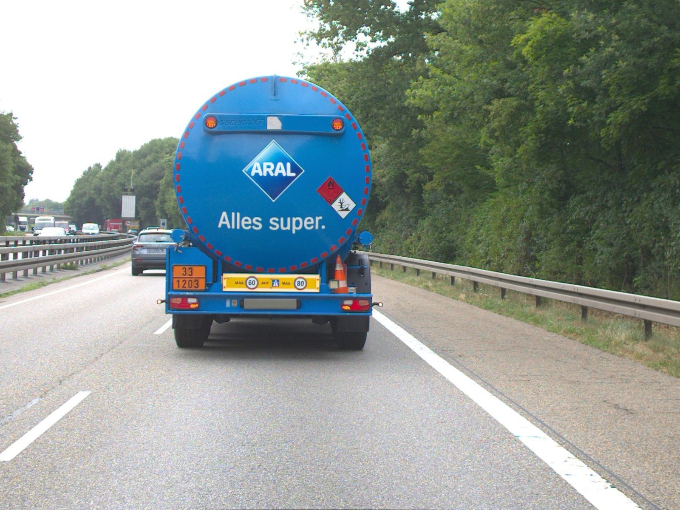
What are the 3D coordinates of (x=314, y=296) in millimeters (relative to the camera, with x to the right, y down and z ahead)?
(-288, 461, 16392)

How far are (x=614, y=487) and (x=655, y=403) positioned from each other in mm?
4986

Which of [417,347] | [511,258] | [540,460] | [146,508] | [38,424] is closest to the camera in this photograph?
[146,508]

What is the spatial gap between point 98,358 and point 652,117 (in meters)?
13.9

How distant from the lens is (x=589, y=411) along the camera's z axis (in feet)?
41.9

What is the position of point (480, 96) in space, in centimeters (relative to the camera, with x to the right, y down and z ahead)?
(359, -400, 3714)

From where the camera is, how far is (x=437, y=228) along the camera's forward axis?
68.8 meters

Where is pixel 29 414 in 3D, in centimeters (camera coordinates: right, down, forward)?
(-257, 131, 1202)

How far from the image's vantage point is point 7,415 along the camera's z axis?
12.0m

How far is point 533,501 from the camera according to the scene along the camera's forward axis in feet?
27.2

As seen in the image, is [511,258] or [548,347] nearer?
[548,347]

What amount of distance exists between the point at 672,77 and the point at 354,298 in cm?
1357

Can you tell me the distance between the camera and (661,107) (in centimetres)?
2774

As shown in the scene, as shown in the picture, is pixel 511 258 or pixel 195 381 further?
pixel 511 258

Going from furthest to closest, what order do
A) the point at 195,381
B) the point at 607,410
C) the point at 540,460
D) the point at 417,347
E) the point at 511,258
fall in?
the point at 511,258 > the point at 417,347 > the point at 195,381 > the point at 607,410 > the point at 540,460

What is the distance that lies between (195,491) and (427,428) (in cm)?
320

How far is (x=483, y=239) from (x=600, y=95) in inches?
825

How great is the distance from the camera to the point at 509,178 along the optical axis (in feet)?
145

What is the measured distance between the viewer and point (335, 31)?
6408cm

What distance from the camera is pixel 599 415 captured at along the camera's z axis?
40.9 ft

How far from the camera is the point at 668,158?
31.0 meters

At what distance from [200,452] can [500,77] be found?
93.1ft
